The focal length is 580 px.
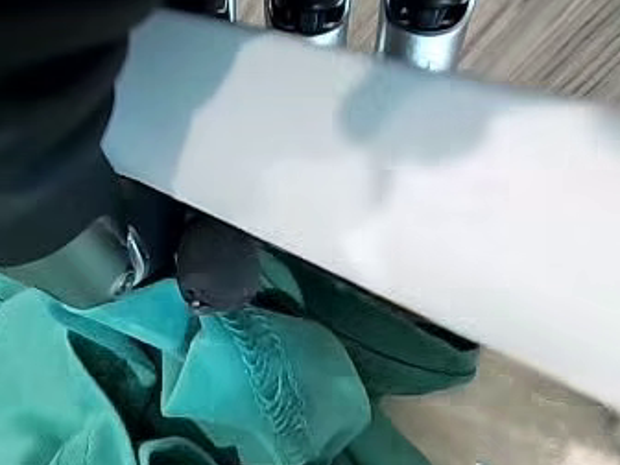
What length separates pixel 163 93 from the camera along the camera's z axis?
74 mm

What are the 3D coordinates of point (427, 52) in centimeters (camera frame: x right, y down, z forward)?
(2.1, -3.3, 11.4)

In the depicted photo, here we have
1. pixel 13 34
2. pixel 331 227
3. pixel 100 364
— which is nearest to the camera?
pixel 13 34

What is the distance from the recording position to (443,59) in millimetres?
117

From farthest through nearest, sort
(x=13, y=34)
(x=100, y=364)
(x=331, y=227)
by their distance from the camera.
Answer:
(x=100, y=364) → (x=331, y=227) → (x=13, y=34)

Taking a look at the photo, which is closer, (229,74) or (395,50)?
(229,74)

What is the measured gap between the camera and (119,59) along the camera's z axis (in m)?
0.060

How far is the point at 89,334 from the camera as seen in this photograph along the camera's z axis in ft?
0.448

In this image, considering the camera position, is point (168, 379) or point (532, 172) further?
point (168, 379)

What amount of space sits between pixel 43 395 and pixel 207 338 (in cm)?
6.8

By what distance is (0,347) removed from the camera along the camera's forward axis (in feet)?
0.520

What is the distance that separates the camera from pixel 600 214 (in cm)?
5.6

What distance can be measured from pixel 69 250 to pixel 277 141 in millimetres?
33

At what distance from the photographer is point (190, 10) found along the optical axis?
0.080 metres

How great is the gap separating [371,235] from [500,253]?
0.53 inches

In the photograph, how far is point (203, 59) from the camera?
2.84 inches

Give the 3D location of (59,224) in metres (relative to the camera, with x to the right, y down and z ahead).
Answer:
(-0.032, -0.001, 0.071)

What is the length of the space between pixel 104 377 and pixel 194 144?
0.086m

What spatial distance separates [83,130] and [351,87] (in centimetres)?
3.0

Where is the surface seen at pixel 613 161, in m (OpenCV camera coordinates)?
(0.027, -0.006, 0.056)

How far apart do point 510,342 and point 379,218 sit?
0.74 inches

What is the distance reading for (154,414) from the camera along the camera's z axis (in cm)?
13.1

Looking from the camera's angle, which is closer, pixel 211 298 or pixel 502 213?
pixel 502 213
